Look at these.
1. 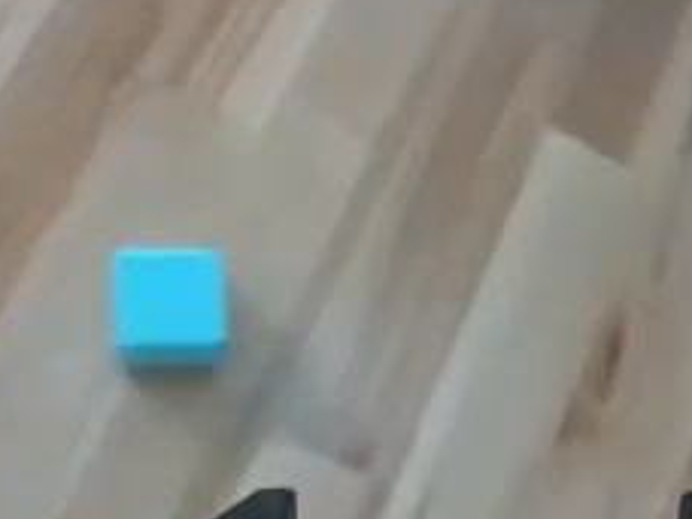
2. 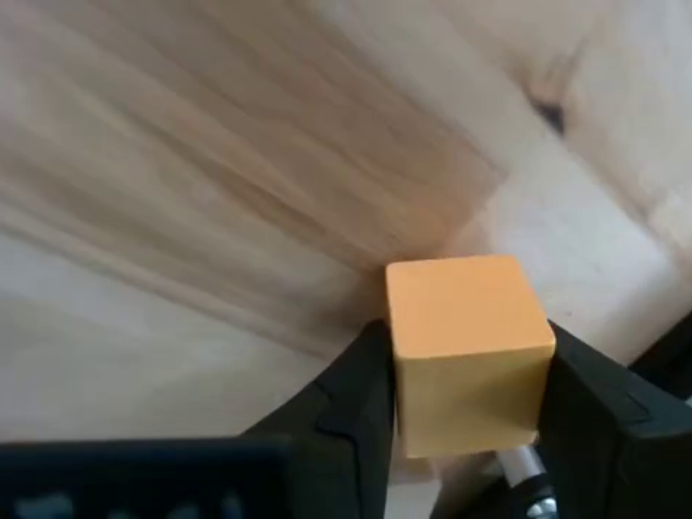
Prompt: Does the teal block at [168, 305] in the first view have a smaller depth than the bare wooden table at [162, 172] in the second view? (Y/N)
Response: N

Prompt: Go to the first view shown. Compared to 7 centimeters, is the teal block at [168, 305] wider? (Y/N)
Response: N

